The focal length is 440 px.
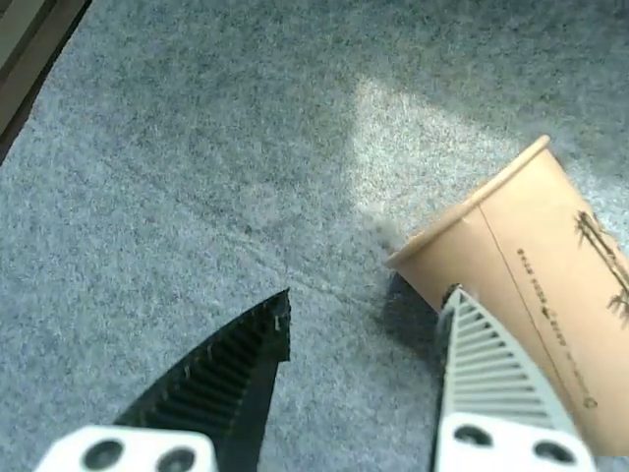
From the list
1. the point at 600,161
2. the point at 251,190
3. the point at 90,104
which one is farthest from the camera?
the point at 90,104

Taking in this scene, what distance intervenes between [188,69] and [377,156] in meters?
0.123

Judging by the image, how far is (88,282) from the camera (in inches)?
9.69

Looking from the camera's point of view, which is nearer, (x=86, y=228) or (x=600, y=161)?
(x=600, y=161)

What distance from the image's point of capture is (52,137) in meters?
0.269

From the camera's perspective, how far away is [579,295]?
0.476ft

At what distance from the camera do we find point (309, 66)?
23.8 cm

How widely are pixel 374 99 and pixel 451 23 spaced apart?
54 mm

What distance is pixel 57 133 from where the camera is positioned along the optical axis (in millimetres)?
269

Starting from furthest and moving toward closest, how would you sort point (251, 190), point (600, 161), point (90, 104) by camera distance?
point (90, 104) > point (251, 190) > point (600, 161)

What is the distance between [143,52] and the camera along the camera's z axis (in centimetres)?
26.5

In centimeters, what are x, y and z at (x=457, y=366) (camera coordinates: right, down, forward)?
(3.1, 2.8, 9.6)

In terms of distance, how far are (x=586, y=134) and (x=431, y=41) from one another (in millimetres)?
85

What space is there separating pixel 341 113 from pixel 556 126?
10.1cm

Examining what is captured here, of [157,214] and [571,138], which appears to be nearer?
[571,138]

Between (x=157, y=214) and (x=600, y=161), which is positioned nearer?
(x=600, y=161)

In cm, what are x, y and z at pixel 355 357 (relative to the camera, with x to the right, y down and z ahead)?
(1.9, 5.7, 20.6)

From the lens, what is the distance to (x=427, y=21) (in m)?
0.227

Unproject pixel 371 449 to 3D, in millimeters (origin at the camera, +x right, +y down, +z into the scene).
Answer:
(25, 95, 197)

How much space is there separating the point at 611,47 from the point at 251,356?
0.214 metres

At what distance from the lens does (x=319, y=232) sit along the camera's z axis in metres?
0.220

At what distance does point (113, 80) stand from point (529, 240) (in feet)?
0.799

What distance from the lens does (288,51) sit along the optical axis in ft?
0.795
